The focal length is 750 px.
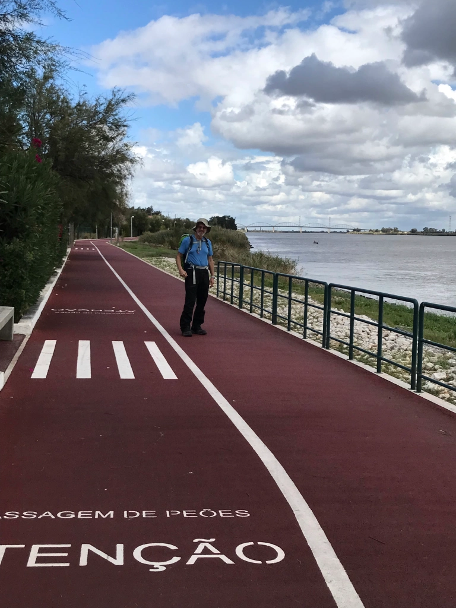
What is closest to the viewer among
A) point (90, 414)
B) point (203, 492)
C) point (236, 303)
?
point (203, 492)

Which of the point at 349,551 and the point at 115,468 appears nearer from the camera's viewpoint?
the point at 349,551

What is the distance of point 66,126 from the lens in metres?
30.4

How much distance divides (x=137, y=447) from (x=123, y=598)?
2.70m

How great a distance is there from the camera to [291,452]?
258 inches

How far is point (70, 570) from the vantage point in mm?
4137

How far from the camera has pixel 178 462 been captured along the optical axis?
6.15 metres

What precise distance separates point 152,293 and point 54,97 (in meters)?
11.5

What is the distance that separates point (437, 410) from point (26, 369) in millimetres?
5340

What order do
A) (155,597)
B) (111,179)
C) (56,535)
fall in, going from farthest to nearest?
(111,179), (56,535), (155,597)

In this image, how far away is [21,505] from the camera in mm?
5102

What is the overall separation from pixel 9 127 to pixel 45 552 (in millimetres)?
12647

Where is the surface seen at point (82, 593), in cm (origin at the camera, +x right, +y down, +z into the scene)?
(-75, 150, 389)

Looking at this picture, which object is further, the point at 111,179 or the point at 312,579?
the point at 111,179

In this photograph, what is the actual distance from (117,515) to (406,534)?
1.88 metres

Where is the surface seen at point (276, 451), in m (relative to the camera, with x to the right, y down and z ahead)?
(0.42, 1.29, 6.56)

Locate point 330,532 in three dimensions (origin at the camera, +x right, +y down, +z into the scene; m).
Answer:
(0.65, 1.46, 4.79)

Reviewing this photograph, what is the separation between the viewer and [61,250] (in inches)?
1341

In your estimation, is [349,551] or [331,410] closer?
[349,551]

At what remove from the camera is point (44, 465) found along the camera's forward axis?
5.98 m

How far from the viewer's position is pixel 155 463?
240 inches

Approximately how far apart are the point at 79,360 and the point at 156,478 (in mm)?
5442

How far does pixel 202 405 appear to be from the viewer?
8.31 meters
